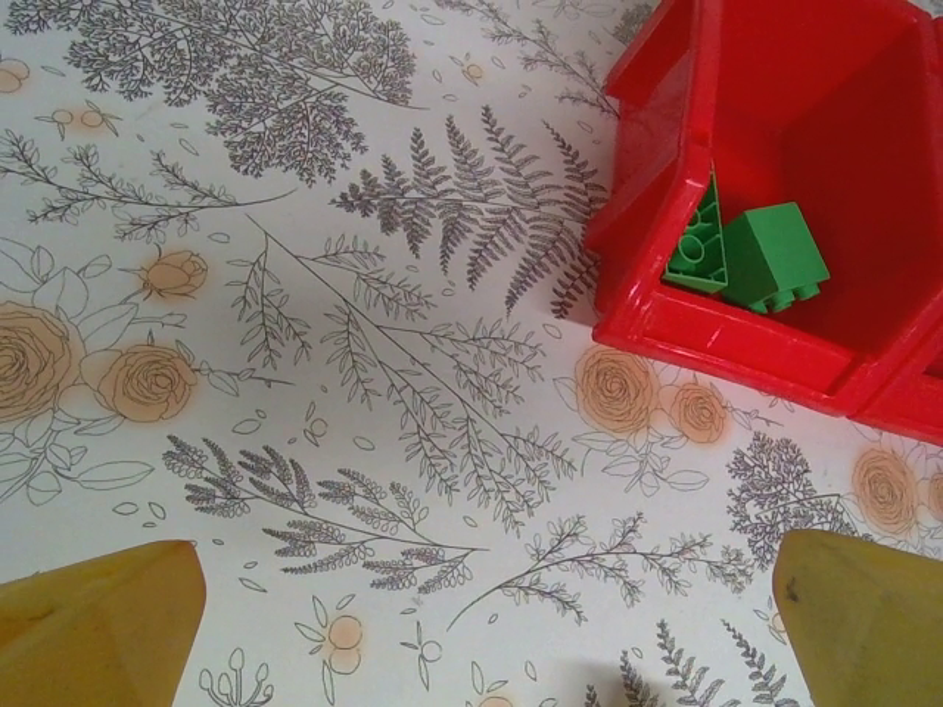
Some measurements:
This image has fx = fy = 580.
Prompt: I'm about to grab the green lego near x=777, y=268. How wide is it?
Response: From the image, the width of the green lego near x=777, y=268 is estimated at 3.9 cm.

